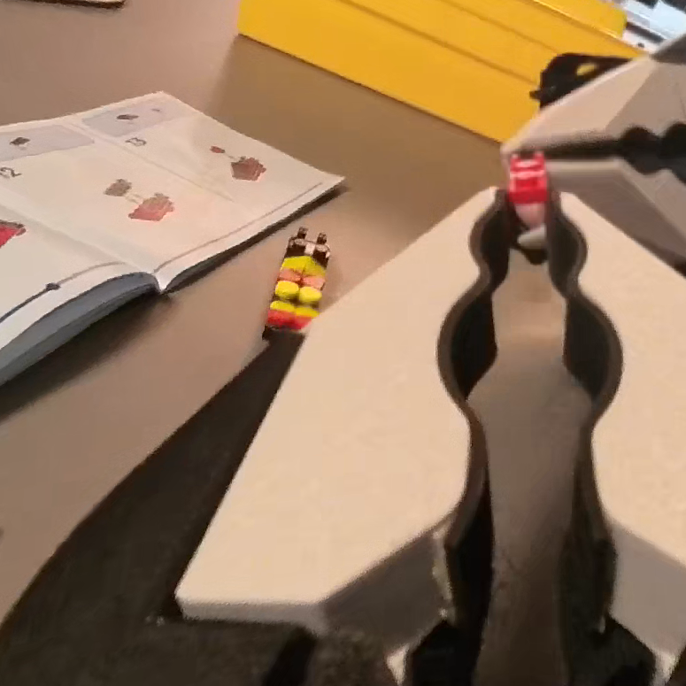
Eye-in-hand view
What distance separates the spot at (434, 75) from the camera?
47.8 cm.
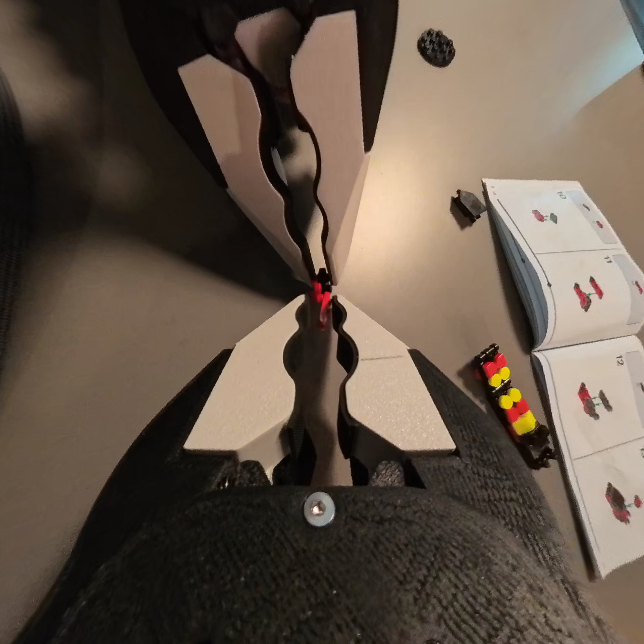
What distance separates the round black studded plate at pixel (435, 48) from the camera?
21.6 cm.
